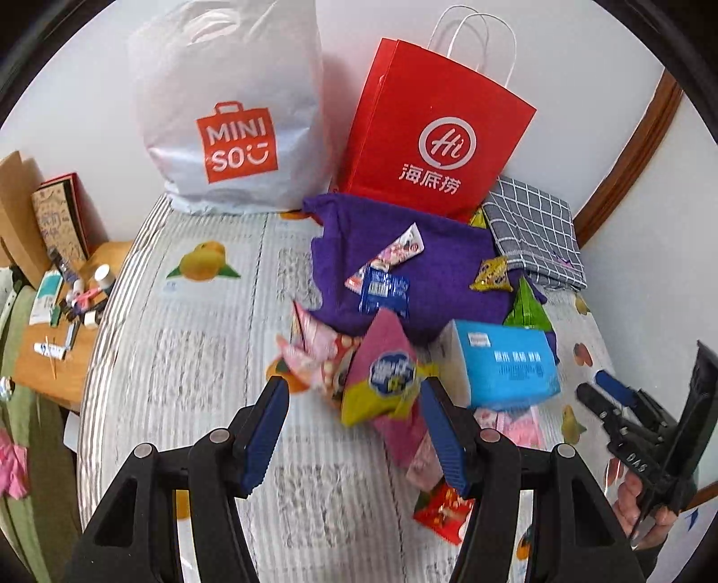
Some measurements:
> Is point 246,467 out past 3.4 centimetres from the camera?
Yes.
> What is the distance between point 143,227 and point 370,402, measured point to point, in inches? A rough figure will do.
Roughly 15 inches in a straight line.
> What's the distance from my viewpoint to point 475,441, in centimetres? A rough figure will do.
About 7 centimetres from the camera.
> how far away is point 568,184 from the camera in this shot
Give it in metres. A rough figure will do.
Approximately 0.48 metres.
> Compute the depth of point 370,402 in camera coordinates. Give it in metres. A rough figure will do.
Approximately 0.20 metres.
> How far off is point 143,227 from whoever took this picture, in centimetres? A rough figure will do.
It's about 29 centimetres away.
